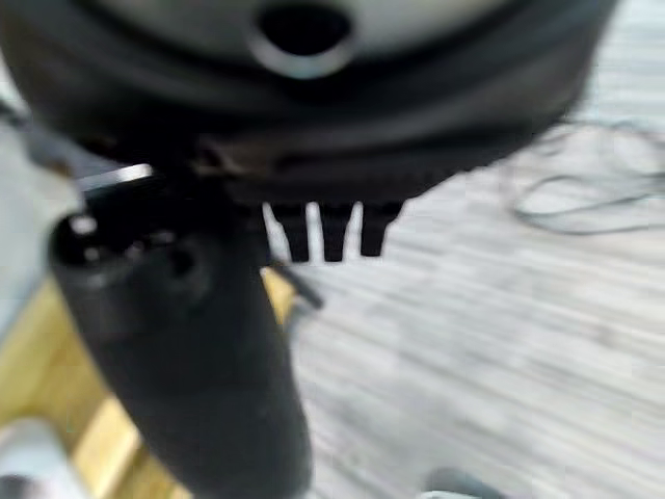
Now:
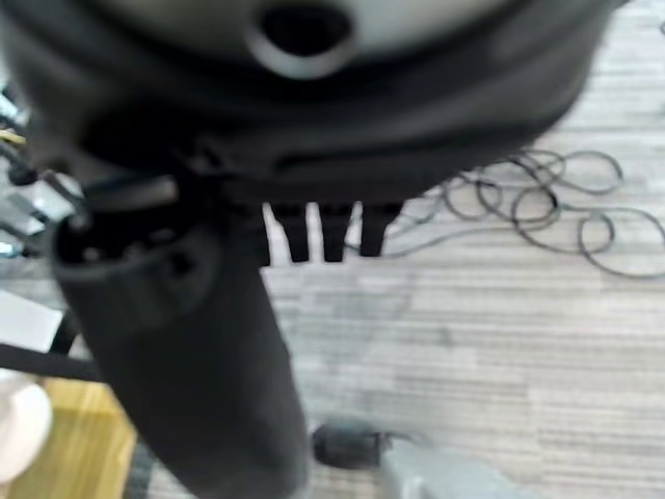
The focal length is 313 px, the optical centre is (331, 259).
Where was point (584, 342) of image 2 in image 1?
out of view
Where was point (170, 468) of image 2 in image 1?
on the gripper
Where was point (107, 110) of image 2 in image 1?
on the gripper
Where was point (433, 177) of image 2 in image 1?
on the gripper
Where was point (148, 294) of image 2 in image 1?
on the gripper
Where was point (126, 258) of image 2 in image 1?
on the gripper
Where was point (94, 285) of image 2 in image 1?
on the gripper
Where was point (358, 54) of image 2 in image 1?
on the gripper
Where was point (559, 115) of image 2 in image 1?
on the gripper
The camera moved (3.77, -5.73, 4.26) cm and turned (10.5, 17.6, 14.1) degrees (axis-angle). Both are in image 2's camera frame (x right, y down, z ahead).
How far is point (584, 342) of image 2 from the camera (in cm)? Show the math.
Match in image 1: out of view, so can't triangulate
Estimated depth ≈ 54.9 cm
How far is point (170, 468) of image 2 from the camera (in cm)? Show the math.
Match in image 1: it moves with the camera, so can't triangulate
Estimated depth ≈ 6.5 cm
